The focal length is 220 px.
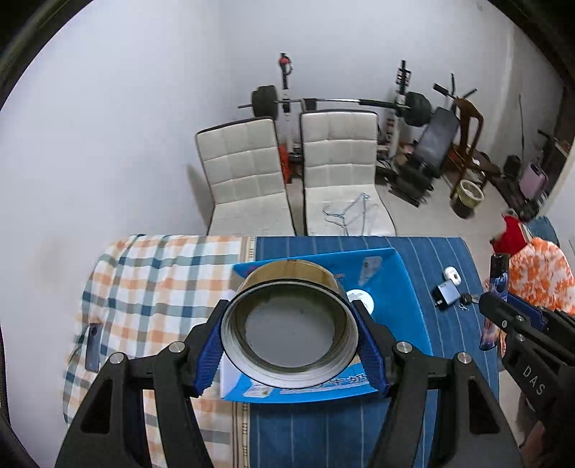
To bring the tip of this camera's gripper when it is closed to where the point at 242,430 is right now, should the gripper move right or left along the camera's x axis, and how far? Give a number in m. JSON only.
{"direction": "left", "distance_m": 0.087}

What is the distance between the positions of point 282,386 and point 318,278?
0.061 m

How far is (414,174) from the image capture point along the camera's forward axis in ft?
4.784

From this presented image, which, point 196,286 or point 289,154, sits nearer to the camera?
point 196,286

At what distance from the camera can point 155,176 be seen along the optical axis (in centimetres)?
83.4

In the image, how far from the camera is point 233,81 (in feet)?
4.881

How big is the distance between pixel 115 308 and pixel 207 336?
604 mm

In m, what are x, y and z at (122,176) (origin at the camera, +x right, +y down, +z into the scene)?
(-0.625, -0.257, 0.628)

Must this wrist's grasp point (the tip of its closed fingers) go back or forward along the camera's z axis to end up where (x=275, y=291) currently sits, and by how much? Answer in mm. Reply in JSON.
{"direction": "back", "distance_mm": 28}

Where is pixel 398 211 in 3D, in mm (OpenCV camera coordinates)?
(863, -258, 1570)

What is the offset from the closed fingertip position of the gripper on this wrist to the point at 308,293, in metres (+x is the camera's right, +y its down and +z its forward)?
(0.010, -0.012, -0.029)

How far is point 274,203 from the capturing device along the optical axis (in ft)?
3.617

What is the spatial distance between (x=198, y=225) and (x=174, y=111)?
703 millimetres

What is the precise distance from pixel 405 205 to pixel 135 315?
72.88 inches

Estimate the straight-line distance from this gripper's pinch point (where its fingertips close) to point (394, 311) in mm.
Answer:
317

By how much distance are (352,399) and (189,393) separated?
39.2 cm

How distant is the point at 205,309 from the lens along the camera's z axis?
46.7 centimetres

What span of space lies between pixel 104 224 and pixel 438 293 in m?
1.009

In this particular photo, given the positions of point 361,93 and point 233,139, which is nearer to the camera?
point 233,139

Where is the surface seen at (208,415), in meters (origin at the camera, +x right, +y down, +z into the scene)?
(-0.157, 0.338, 0.321)

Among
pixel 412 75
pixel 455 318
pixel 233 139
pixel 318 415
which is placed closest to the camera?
pixel 318 415

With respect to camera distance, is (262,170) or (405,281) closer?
(405,281)

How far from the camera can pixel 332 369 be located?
0.097 metres

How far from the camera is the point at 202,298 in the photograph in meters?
0.482

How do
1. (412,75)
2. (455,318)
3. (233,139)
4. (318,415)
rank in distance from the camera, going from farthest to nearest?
(412,75), (233,139), (455,318), (318,415)

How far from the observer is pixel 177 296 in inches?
19.27

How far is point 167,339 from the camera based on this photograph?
16.67 inches
